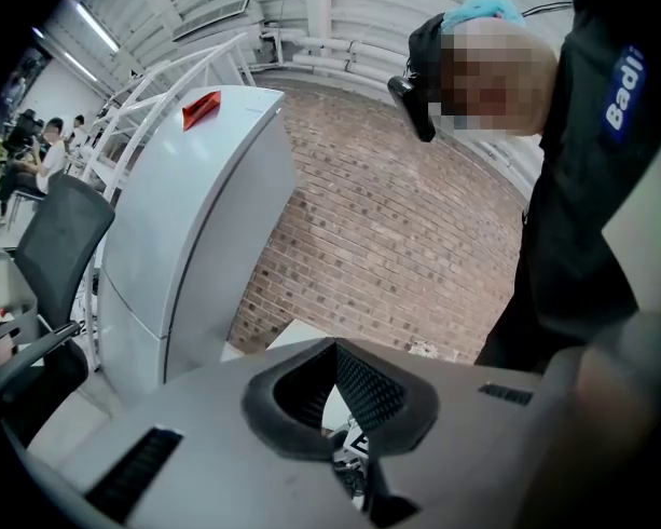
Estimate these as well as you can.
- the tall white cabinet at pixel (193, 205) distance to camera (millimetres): 340
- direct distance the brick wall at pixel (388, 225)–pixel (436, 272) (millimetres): 439
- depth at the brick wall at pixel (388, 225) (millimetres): 947
